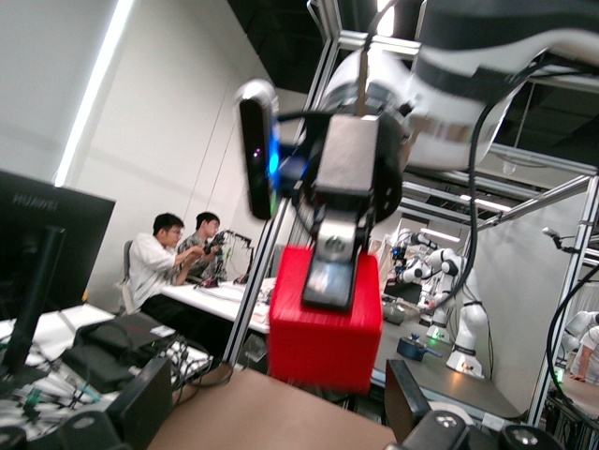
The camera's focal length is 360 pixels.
- 3D distance between the spot at pixel (21, 88) and the spot at pixel (423, 427): 2.67 m.
- closer: the spot at pixel (174, 304) or the red block @ (326, 318): The red block @ (326, 318).
- the spot at pixel (48, 317) range from camera: 1.10 m.
- 3D distance between the red block @ (326, 318) and the spot at pixel (174, 304): 2.06 m.
